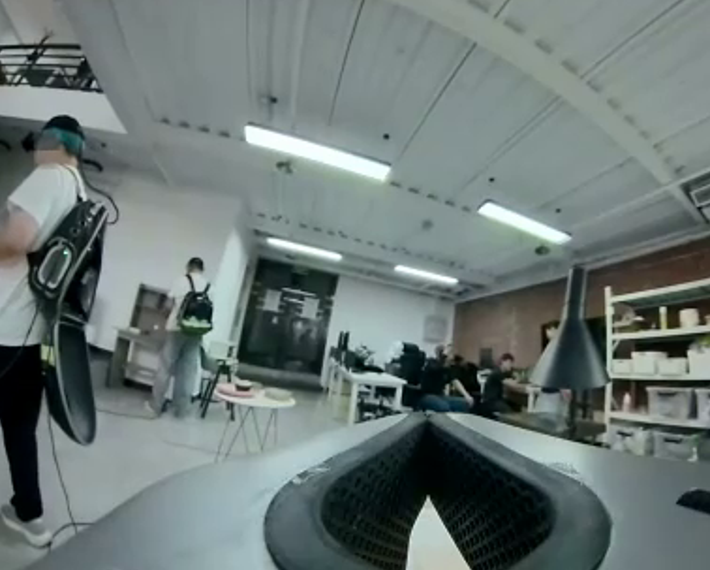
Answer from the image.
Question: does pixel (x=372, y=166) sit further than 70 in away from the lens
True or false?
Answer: true

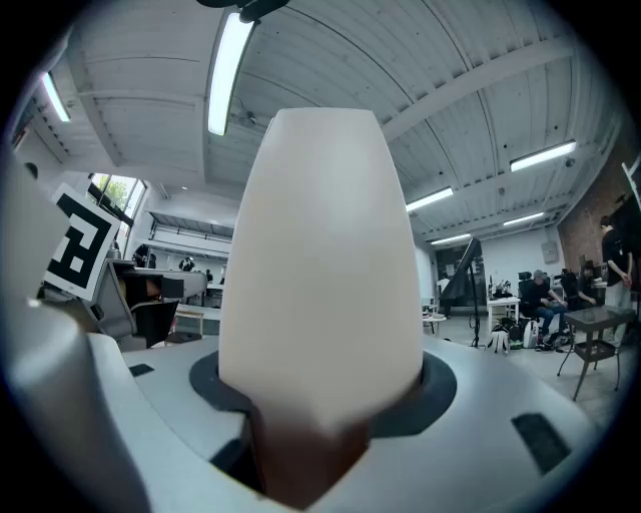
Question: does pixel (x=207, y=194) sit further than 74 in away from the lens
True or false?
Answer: true

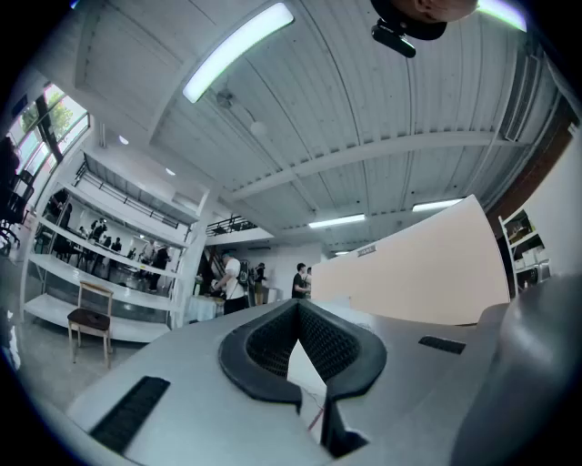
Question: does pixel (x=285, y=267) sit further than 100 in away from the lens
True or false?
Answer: true

